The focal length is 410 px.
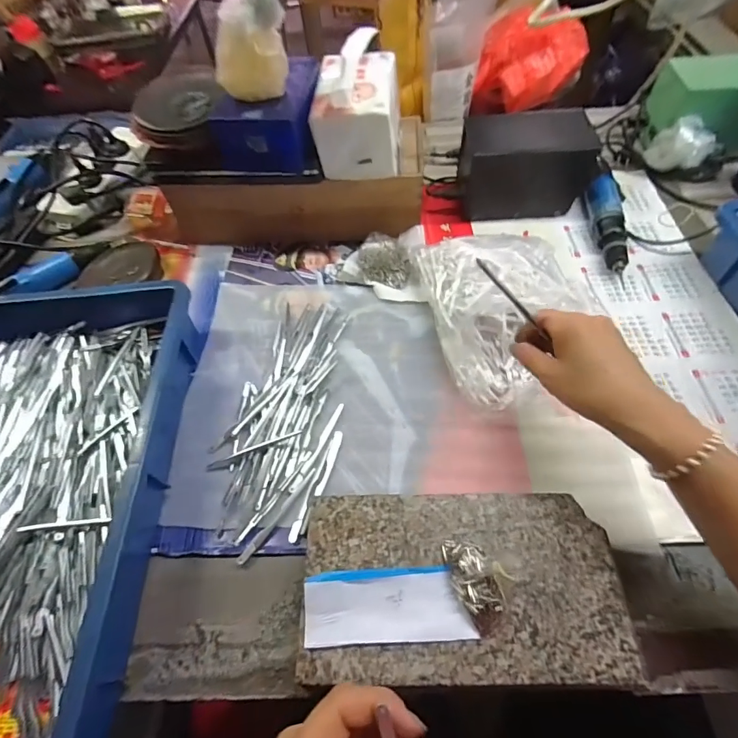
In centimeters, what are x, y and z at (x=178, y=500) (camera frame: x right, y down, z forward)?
(-18.4, 12.7, 39.7)

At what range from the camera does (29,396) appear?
1.448ft

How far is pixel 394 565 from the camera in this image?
1.078 feet

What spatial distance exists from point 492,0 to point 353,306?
798 mm

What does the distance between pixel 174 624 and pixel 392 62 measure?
62.4 cm

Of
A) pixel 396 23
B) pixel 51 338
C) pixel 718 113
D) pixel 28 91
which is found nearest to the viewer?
pixel 51 338

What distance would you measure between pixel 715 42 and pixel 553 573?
125.6 cm

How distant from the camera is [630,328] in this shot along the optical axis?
480 millimetres

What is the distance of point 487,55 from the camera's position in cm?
72.7

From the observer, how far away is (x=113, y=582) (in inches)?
11.71

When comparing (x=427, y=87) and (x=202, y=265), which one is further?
(x=427, y=87)

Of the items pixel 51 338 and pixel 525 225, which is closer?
pixel 51 338

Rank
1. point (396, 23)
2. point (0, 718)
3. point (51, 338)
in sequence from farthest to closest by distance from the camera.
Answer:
point (396, 23) → point (51, 338) → point (0, 718)

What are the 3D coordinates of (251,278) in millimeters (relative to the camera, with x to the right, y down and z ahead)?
(-161, -124, 559)

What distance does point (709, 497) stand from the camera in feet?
0.910

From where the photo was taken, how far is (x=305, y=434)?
42.4 cm

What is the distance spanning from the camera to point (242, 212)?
1.847 feet

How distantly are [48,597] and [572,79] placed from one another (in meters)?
1.027

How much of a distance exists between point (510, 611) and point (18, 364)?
0.567m

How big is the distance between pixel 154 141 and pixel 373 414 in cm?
41.1

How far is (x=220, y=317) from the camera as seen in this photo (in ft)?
1.715

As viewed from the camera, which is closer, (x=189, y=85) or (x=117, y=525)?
(x=117, y=525)

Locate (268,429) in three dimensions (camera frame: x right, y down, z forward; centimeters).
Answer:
(-10.3, 6.3, 42.1)
